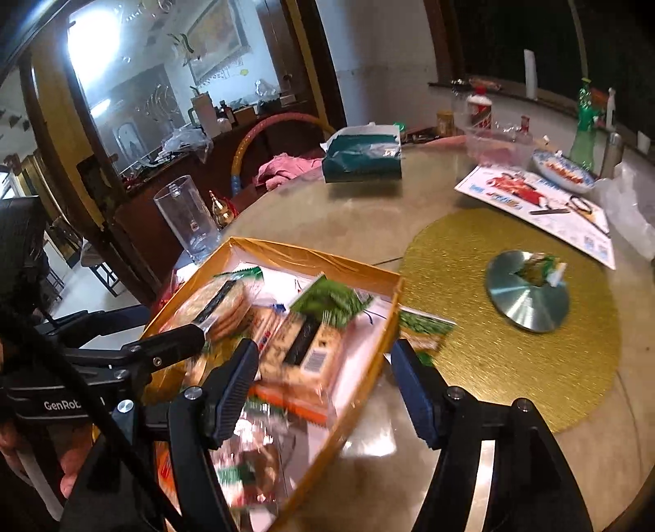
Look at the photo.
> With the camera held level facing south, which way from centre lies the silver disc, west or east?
west
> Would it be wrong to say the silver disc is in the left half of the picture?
yes
